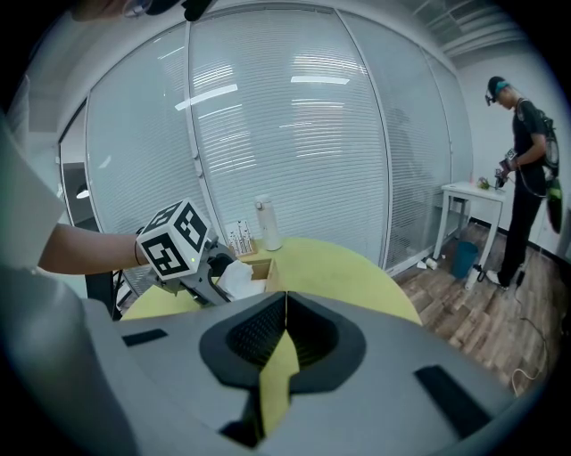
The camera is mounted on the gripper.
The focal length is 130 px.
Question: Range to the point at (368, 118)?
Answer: It's 56.7 cm away.

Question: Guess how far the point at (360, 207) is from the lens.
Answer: 75.0 cm from the camera.

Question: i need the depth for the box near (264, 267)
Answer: 30.2 cm, roughly.

